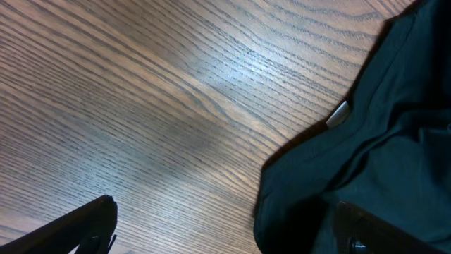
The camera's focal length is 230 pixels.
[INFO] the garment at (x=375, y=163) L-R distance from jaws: Right 14.5 cm
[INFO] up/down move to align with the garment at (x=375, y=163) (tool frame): Down 5.7 cm
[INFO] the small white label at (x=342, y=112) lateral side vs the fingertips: Right
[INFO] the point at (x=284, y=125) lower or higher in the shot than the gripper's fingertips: Higher
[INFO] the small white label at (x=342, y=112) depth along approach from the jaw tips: 11.8 cm
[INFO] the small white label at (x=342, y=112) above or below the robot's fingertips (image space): Above
